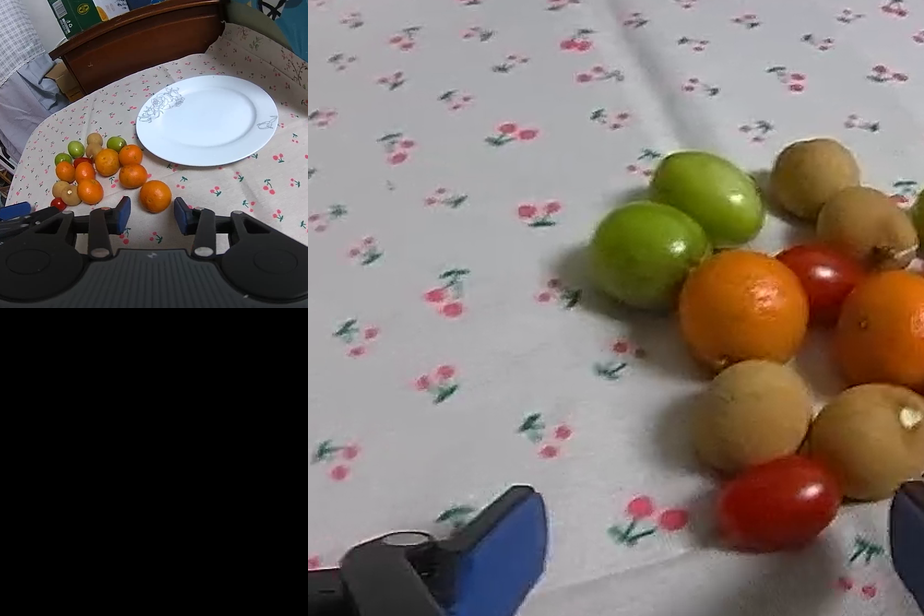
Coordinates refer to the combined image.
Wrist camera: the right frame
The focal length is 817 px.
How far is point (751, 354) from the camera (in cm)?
19.6
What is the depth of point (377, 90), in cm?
29.3
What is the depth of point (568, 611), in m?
0.165
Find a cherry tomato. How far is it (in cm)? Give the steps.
Location: (777, 502)
Endpoints: (717, 510), (841, 497)
Span in the image = sqrt((841 - 717)^2 + (510 - 497)^2) = 125 px
Actual span ≈ 2.8 cm
Distance = focal length * actual span / span in the image = 817 * 2.8 / 125 = 18.3 cm
